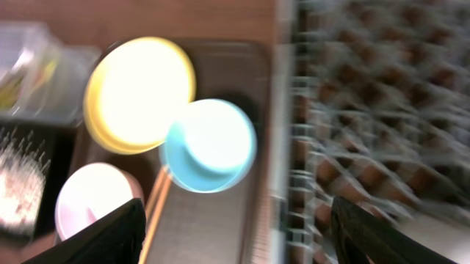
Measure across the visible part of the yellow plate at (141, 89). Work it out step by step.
Real span: about 19.4 cm
Edges: (101, 145), (172, 43)
Span in the image = sqrt((172 - 101)^2 + (145 - 43)^2) = 124 px
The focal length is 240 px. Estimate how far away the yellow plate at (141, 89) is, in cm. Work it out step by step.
Distance from the camera = focal length * real span / span in the image = 240 * 19.4 / 124 = 37.5 cm
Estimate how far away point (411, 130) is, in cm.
28.5
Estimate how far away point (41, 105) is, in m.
0.369
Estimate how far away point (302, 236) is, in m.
0.292
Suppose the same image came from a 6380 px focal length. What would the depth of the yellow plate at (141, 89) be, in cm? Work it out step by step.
Distance from the camera = focal length * real span / span in the image = 6380 * 19.4 / 124 = 998.2 cm
